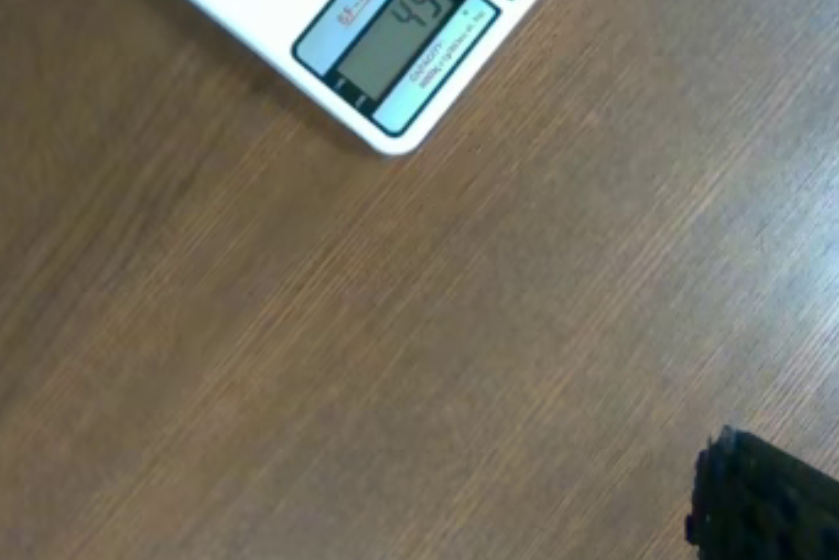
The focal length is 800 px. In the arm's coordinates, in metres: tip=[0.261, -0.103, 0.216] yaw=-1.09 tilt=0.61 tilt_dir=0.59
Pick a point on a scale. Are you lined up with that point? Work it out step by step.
Scale: pixel (447, 1)
Where the gripper would land if it went straight down: (379, 355)
Gap right in the image ≈ 0.028 m
Gap up in the image ≈ 0.140 m
Image right, in the arm's axes = (cos(yaw), sin(yaw)) = (cos(-1.09), sin(-1.09)) = (0.462, -0.887)
Image up, in the arm's axes = (-sin(yaw), cos(yaw)) = (0.887, 0.462)
Move = gap right × image right + gap up × image up = 0.028 × (0.462, -0.887) + 0.140 × (0.887, 0.462) = (0.137, 0.040) m
New position = tip + move = (0.261, -0.103) + (0.137, 0.040) = (0.398, -0.063) m
Distance to move = √(0.137² + 0.040²) = 0.143 m
Lined up (within 0.02 m)? 0.143 ≥ 0.02, so no
